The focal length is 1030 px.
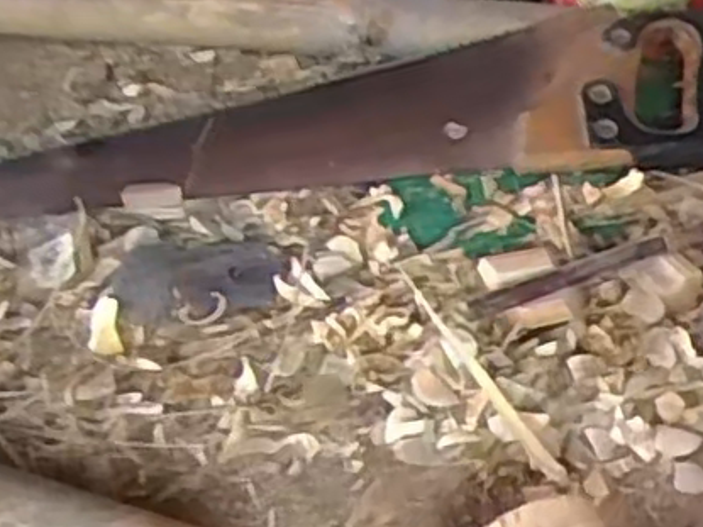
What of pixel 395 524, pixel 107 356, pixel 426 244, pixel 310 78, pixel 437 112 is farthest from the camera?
pixel 310 78

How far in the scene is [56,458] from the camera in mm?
452

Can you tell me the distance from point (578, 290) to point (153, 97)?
30.5cm

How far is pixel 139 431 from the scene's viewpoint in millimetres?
464

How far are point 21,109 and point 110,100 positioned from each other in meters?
0.053

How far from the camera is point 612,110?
0.602 m

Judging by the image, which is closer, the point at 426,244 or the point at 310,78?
the point at 426,244

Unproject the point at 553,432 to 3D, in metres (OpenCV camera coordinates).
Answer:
(0.092, 0.077, 0.466)

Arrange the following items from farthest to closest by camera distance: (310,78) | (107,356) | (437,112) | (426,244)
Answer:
(310,78), (437,112), (426,244), (107,356)

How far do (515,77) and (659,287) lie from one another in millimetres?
171

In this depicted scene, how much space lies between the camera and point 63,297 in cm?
52.6

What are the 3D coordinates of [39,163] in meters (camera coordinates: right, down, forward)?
(-0.174, -0.056, 0.596)

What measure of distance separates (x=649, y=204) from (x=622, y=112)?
2.28 inches

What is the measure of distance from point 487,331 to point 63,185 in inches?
9.82

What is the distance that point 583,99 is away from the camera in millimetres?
605

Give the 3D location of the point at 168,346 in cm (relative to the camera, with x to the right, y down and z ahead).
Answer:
(-8.5, 3.9, 49.4)

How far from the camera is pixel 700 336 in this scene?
51.0 centimetres

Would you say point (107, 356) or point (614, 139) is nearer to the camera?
point (107, 356)

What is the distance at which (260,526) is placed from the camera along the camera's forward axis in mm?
440

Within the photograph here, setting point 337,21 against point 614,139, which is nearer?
point 614,139

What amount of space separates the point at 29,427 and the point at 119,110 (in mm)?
252

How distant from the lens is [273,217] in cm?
57.3

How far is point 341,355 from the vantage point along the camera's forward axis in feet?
1.595
